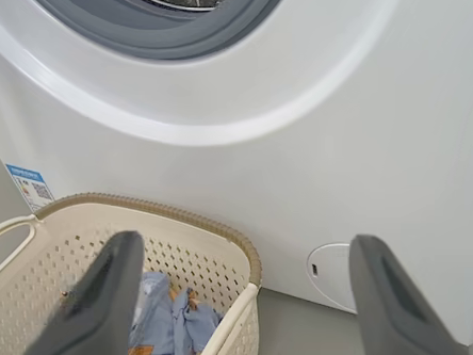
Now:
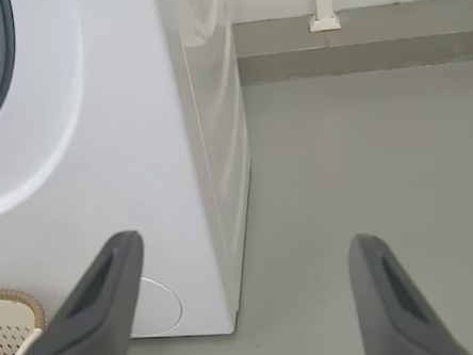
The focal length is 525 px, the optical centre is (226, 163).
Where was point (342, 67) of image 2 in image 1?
out of view
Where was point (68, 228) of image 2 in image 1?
[316, 175]
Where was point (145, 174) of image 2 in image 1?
[445, 133]
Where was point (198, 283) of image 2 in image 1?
[462, 280]
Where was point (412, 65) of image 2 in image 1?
out of view
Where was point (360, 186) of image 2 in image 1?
out of view
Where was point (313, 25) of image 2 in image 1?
out of view
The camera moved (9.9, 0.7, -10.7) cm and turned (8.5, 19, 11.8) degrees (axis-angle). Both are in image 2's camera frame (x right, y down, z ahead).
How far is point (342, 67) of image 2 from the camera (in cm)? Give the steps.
Same point in image 1: out of view, so can't triangulate
Depth ≈ 117.3 cm
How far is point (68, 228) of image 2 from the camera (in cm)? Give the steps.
Same point in image 1: (316, 175)
Lens distortion: small
Without the rotation = (316, 175) rotated by (-8.5, -19, -11.8) degrees = (150, 253)
Parallax in x = 150 - 68 = 82 px
Pixels from centre = 150 - 226 = -76 px
Depth = (focal length · move right - pixels from centre · move ahead) / parallax = (525 · 9.9 - (-76) · (-10.7)) / 82 = (5197.5 - 813.2) / 82 = 4384.3 / 82 = 53.5 cm
